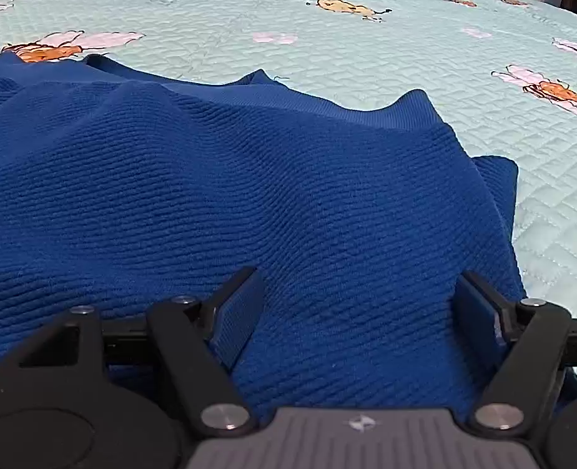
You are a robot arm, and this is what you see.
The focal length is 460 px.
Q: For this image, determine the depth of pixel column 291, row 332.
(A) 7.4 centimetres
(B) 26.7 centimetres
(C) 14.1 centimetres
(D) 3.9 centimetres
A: (C)
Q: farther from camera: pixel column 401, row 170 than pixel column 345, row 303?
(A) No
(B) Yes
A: (B)
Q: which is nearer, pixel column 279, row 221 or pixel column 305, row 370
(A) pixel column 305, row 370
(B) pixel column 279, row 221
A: (A)
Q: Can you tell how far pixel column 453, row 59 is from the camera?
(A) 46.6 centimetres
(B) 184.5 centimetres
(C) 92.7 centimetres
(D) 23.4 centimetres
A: (A)
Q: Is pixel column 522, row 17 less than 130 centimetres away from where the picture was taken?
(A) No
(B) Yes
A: (B)
